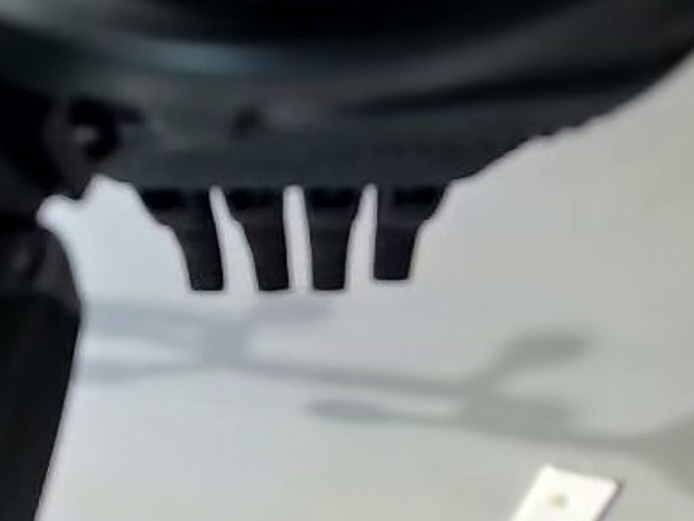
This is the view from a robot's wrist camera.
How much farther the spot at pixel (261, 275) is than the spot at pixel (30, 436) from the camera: 3.4 in.
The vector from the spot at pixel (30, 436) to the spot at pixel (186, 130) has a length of 1.9 in.
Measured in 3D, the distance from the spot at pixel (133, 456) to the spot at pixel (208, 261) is 18.8 in.
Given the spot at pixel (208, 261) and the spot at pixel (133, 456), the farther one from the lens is the spot at pixel (133, 456).
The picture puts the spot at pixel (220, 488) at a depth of 21.4 in.
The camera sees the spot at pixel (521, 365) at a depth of 19.9 in.
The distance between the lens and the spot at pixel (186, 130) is 2.6 in.
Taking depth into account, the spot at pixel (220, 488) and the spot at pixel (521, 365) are 13.1 in apart.
